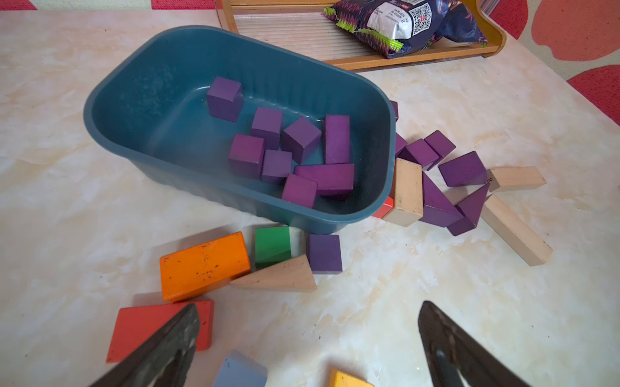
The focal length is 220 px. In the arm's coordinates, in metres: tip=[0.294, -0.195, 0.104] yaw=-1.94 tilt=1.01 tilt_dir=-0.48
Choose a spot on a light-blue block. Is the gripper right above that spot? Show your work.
Light-blue block: pixel (242, 372)
Spot straight below the gripper: (288, 317)
Error right in the image ≈ -0.029 m
Error up in the image ≈ -0.027 m
Image right, in the arm's axes = (cos(yaw), sin(yaw)) = (cos(-1.94), sin(-1.94)) = (-0.361, -0.933)
Image up, in the arm's axes = (-sin(yaw), cos(yaw)) = (0.933, -0.361)
Move = error right · image right + error up · image up = -0.029 · (-0.361, -0.933) + (-0.027) · (0.933, -0.361) = (-0.015, 0.037) m
New position = tip + move = (0.294, -0.195) + (-0.015, 0.037) = (0.279, -0.158) m
Length of the move = √((-0.015)² + 0.037²) = 0.040 m
Lined up (within 0.02 m)? 0.040 ≥ 0.02, so no
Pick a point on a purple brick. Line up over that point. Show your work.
Purple brick: pixel (224, 95)
Spot straight below the gripper: (288, 317)
Error right in the image ≈ -0.078 m
Error up in the image ≈ 0.196 m
Image right, in the arm's axes = (cos(yaw), sin(yaw)) = (cos(-1.94), sin(-1.94)) = (-0.361, -0.933)
Image up, in the arm's axes = (-sin(yaw), cos(yaw)) = (0.933, -0.361)
Move = error right · image right + error up · image up = -0.078 · (-0.361, -0.933) + 0.196 · (0.933, -0.361) = (0.211, 0.002) m
New position = tip + move = (0.294, -0.195) + (0.211, 0.002) = (0.505, -0.193) m
Length of the move = √(0.211² + 0.002²) = 0.211 m
Lined up before moving (within 0.02 m)? 0.211 ≥ 0.02, so no
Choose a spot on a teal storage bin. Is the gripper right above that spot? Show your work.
Teal storage bin: pixel (147, 118)
Spot straight below the gripper: (288, 317)
Error right in the image ≈ -0.149 m
Error up in the image ≈ 0.164 m
Image right, in the arm's axes = (cos(yaw), sin(yaw)) = (cos(-1.94), sin(-1.94)) = (-0.361, -0.933)
Image up, in the arm's axes = (-sin(yaw), cos(yaw)) = (0.933, -0.361)
Move = error right · image right + error up · image up = -0.149 · (-0.361, -0.933) + 0.164 · (0.933, -0.361) = (0.207, 0.080) m
New position = tip + move = (0.294, -0.195) + (0.207, 0.080) = (0.501, -0.115) m
Length of the move = √(0.207² + 0.080²) = 0.222 m
Lined up (within 0.02 m)? 0.222 ≥ 0.02, so no
